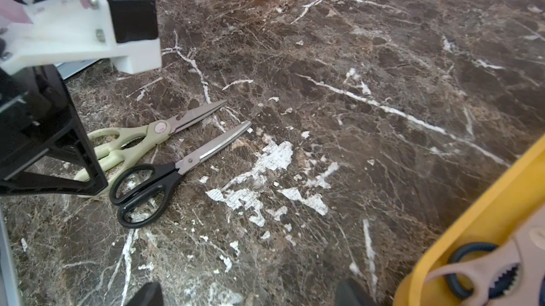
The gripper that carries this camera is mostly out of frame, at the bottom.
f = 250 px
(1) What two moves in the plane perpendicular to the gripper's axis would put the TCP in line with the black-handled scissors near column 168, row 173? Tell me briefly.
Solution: Shift 3.3 inches to the left and 2.0 inches down.
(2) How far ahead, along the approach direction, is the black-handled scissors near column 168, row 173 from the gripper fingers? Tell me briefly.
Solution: The black-handled scissors near column 168, row 173: 6.7 inches.
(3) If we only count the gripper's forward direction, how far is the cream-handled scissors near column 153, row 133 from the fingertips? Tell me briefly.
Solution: About 8.3 inches, forward only.
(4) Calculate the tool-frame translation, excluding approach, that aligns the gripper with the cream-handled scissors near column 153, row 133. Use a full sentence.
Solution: The gripper should go 4.3 inches to the left and 1.0 inches down.
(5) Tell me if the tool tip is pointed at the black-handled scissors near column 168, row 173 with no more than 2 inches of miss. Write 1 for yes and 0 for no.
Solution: 0
